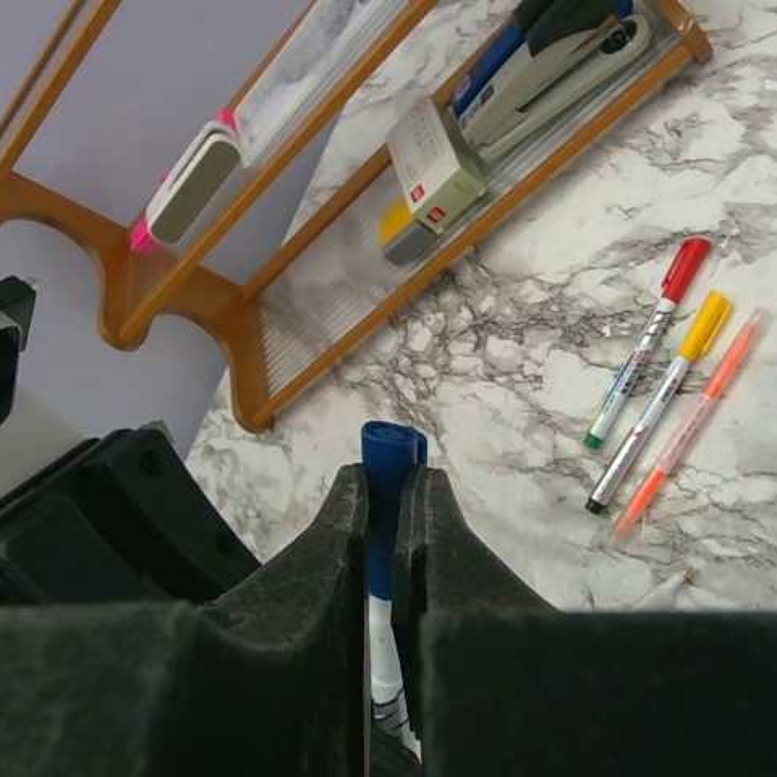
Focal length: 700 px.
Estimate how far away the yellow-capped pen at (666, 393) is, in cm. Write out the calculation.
True size: about 14.3 cm
Edge pixels: (595, 514), (723, 298)
Size in pixels = sqrt((723 - 595)^2 + (514 - 298)^2) = 251 px
Depth = focal length * true size / size in pixels = 700 * 14.3 / 251 = 39.9 cm
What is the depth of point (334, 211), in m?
0.70
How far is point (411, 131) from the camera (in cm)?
59.3
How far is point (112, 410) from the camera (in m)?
0.76
